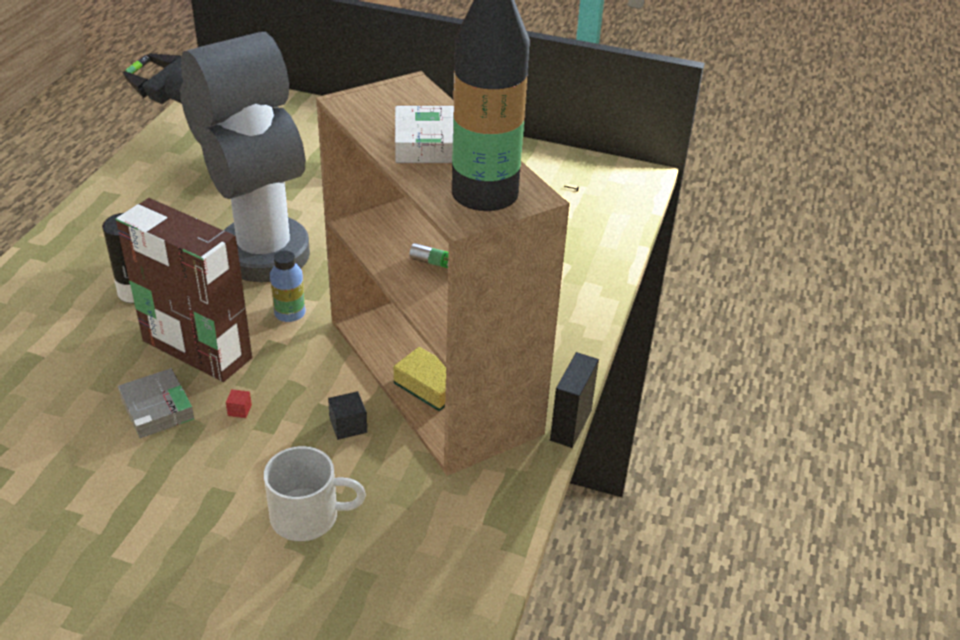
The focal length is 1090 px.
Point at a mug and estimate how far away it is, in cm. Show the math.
Pixel: (300, 481)
Edge pixels: (276, 455), (332, 525)
Apparent size = √((332 − 276)² + (525 − 455)²) = 90 px
Physical size ≈ 10.9 cm
Distance from the camera = focal length × physical size ÷ apparent size = 1090 × 10.9 ÷ 90 = 132.0 cm
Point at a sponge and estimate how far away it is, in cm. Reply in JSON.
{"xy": [422, 377], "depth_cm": 147.4}
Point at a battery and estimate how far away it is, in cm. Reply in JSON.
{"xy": [429, 255], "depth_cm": 140.7}
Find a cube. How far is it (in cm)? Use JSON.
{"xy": [238, 403], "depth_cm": 144.8}
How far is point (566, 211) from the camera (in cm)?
122.2
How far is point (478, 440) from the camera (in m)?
1.389
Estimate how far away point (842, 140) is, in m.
3.846
